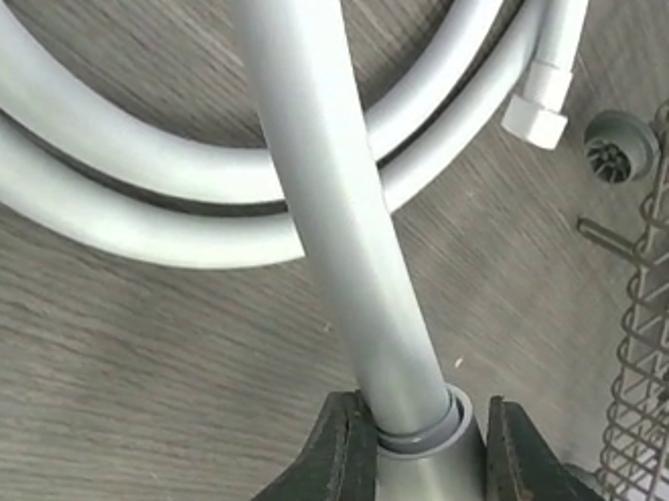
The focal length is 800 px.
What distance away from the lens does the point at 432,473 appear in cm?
13.3

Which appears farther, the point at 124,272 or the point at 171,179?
the point at 124,272

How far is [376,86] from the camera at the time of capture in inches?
10.05

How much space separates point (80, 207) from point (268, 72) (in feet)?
0.317

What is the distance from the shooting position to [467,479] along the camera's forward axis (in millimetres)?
137

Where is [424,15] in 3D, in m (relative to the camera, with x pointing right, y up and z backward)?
(0.029, 0.075, -0.259)

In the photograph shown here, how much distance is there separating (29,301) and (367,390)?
0.341 ft

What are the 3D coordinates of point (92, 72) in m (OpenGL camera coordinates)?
(-0.052, 0.039, -0.186)

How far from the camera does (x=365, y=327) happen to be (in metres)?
0.120

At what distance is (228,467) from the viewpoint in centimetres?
28.2

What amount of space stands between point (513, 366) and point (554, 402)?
10.1 centimetres

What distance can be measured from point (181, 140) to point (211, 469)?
13.1cm

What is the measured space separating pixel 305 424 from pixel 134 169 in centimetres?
15.4

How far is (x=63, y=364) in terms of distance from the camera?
213 millimetres

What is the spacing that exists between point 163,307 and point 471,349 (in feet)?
0.653

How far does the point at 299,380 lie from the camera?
0.291 meters

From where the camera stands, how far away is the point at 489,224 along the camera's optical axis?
347mm

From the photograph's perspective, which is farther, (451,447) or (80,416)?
(80,416)

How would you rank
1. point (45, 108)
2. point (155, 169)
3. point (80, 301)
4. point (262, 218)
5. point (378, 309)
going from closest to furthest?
point (378, 309)
point (45, 108)
point (155, 169)
point (80, 301)
point (262, 218)

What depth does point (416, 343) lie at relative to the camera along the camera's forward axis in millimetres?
124

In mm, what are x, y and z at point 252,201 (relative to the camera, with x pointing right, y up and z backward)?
(-21, 12, -215)

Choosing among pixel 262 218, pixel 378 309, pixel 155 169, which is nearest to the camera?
pixel 378 309

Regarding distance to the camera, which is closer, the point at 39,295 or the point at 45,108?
the point at 45,108
